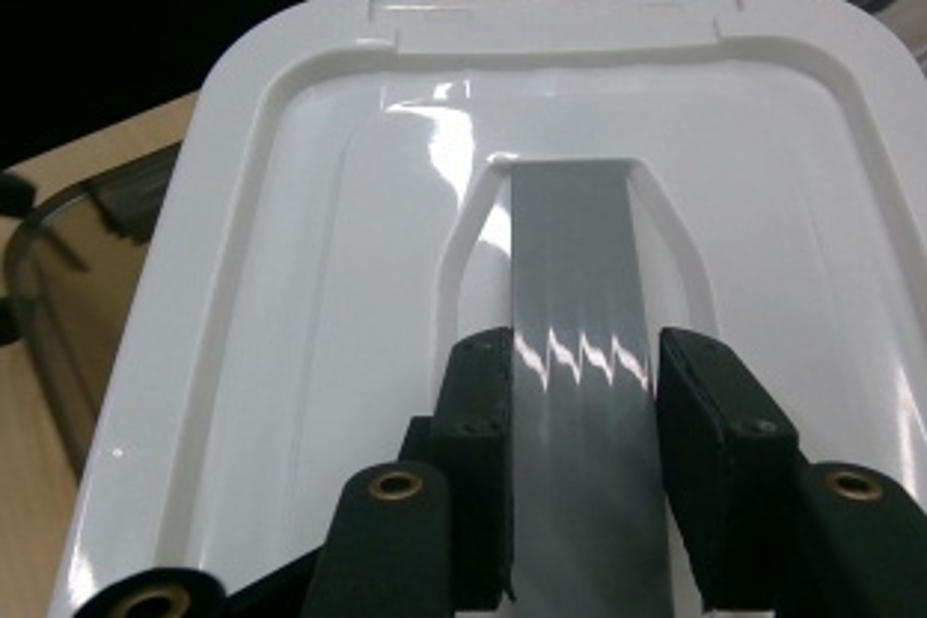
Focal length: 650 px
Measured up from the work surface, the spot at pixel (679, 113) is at 7.1 inches.
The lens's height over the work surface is 10.9 inches.
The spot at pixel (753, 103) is 7.1 inches above the work surface.
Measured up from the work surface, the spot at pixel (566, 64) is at 7.3 inches.
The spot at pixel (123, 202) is 4.7 inches above the work surface.
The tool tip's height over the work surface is 7.2 inches.
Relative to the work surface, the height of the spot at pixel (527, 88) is 7.2 inches.
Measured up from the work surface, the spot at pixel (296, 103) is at 7.2 inches.
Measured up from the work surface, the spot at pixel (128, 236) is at 4.2 inches.
